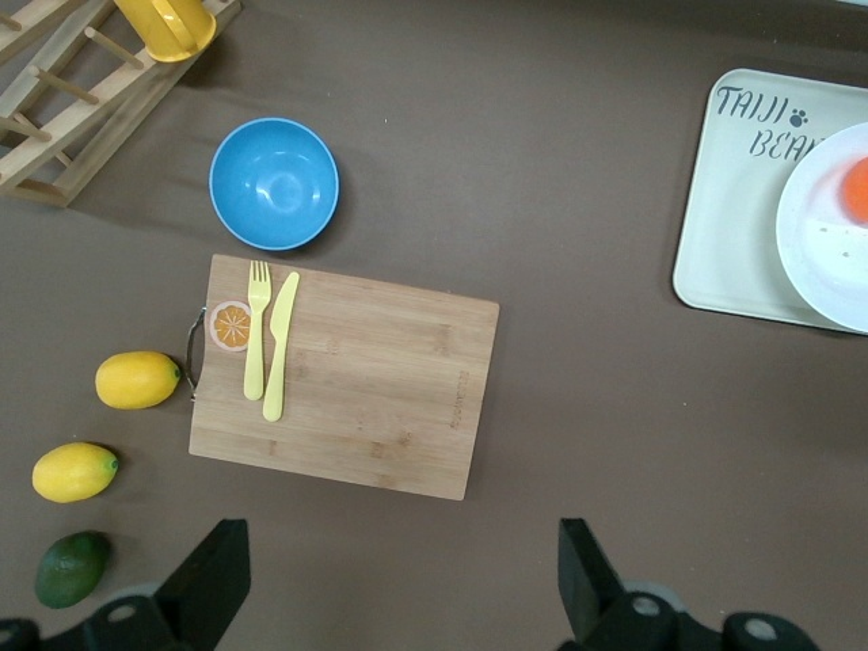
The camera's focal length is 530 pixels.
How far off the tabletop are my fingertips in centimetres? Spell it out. Forty-five centimetres
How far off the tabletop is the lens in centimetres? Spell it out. Sixty-one centimetres
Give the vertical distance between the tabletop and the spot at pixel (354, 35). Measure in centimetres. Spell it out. Zero centimetres
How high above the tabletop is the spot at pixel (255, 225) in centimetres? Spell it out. Three centimetres
